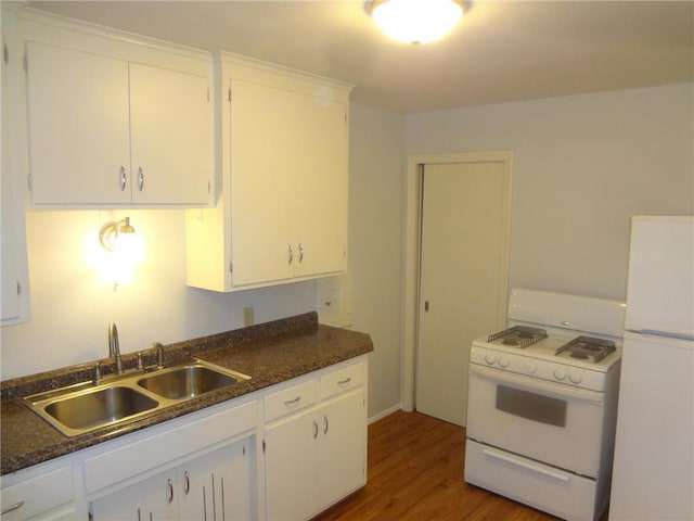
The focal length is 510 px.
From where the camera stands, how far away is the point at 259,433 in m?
2.41

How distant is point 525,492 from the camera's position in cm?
295

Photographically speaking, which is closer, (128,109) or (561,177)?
(128,109)

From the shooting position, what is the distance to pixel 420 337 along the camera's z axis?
415cm

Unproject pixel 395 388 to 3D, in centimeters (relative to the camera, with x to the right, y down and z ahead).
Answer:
(39, 104, 418)

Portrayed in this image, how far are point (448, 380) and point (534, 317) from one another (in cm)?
97

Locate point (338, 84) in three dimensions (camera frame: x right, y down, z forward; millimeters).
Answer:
(-46, -1003, 2914)

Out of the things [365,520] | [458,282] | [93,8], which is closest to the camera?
[93,8]

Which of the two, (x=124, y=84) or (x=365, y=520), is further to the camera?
(x=365, y=520)

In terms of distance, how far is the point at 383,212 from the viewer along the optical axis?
3875 millimetres

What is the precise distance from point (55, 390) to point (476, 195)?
2.88 meters

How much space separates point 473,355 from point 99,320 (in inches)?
80.4

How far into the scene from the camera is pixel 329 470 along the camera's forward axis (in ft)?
9.16

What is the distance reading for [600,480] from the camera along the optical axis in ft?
8.93

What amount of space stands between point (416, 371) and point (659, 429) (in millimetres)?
2056

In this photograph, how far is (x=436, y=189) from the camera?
3951 mm

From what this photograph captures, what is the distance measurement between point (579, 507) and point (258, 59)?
9.35 ft

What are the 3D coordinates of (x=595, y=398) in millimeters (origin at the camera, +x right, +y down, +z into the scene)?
(1281, 712, 2637)

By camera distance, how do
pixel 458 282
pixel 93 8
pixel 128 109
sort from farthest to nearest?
pixel 458 282
pixel 128 109
pixel 93 8

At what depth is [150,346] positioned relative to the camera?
2.58 m

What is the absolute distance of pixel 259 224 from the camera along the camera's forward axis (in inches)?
103

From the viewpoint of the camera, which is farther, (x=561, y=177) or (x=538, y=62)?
(x=561, y=177)

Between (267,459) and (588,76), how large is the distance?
2564 mm
